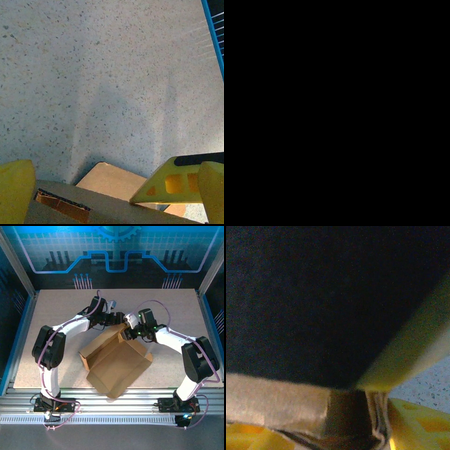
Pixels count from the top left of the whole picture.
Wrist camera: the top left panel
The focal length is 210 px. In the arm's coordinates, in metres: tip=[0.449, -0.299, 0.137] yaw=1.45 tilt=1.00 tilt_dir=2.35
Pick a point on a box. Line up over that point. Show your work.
Box: at (102, 178)
Spot straight below the gripper: (18, 159)
Gap right in the image ≈ 0.093 m
Gap up in the image ≈ -0.023 m
Image right, in the arm's axes = (cos(yaw), sin(yaw)) = (cos(1.45), sin(1.45)) = (0.121, 0.993)
Image up, in the arm's axes = (-sin(yaw), cos(yaw)) = (-0.993, 0.121)
Move = gap right * image right + gap up * image up = 0.093 * (0.121, 0.993) + (-0.023) * (-0.993, 0.121) = (0.034, 0.090) m
Goal = tip + move = (0.449, -0.299) + (0.034, 0.090) = (0.483, -0.209) m
Length of the move = sqrt(0.034^2 + 0.090^2) = 0.096 m
Lined up before the move (within 0.02 m)? 0.096 >= 0.02, so no
